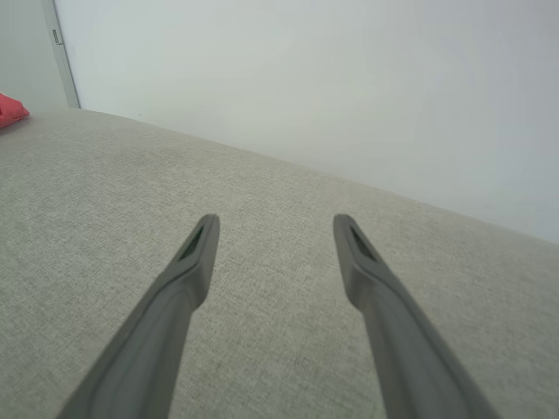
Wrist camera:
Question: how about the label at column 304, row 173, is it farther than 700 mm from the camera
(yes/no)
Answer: I'd need a view that shows the label, and this one doesn't.

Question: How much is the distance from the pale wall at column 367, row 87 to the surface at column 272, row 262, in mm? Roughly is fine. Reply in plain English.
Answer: Taking depth into account, the pale wall at column 367, row 87 and the surface at column 272, row 262 are 371 mm apart.

